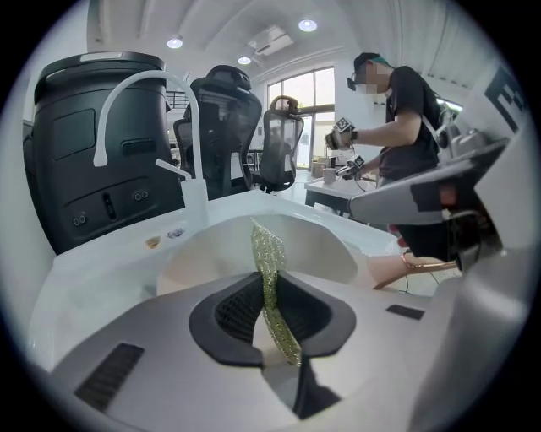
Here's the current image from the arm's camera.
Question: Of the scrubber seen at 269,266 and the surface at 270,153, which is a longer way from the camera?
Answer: surface at 270,153

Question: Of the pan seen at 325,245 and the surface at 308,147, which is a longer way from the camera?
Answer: surface at 308,147

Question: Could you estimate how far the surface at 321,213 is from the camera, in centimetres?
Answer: 33.5

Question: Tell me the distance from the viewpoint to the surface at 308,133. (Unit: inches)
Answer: 175.0

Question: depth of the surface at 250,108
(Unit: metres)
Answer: 0.640

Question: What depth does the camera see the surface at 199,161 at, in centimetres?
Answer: 24.5

